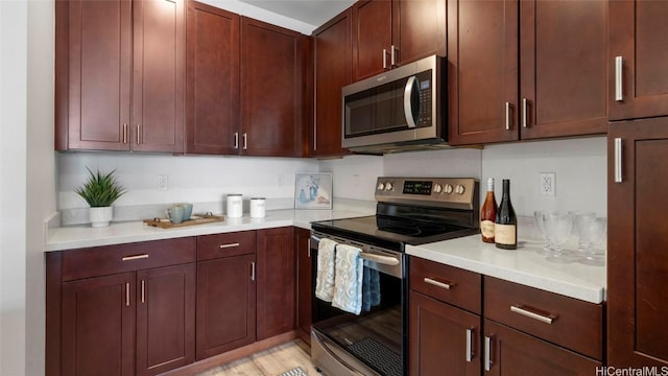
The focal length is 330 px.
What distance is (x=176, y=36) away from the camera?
2098mm

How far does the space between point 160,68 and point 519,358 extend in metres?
2.37

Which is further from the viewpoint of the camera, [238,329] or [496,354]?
[238,329]

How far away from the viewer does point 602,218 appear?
1315 millimetres

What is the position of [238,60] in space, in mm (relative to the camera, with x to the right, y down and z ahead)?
(-687, -920, 2354)

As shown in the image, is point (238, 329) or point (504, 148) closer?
point (504, 148)

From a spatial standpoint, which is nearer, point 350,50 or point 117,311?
point 117,311

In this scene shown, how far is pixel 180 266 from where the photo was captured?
6.23ft

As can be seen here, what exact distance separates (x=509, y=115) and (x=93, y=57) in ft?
7.22

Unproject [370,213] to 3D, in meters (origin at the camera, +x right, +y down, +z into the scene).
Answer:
(0.28, 0.20, 2.55)

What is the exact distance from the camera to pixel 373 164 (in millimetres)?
2541

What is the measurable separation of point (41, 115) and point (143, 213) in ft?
3.15

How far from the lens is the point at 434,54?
1.68 meters

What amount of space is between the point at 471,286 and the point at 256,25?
225cm

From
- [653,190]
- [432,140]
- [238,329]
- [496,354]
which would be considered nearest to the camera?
[653,190]

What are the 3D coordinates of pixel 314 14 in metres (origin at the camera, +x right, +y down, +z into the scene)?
(-0.16, -1.47, 2.76)

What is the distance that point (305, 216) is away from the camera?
2.46 meters

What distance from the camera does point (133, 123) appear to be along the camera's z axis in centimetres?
197

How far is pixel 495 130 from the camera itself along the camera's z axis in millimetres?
1480

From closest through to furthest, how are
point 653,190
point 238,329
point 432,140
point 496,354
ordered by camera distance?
point 653,190 < point 496,354 < point 432,140 < point 238,329

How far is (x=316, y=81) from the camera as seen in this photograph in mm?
2576

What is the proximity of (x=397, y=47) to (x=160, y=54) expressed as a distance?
4.79 feet

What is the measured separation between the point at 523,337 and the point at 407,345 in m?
0.55
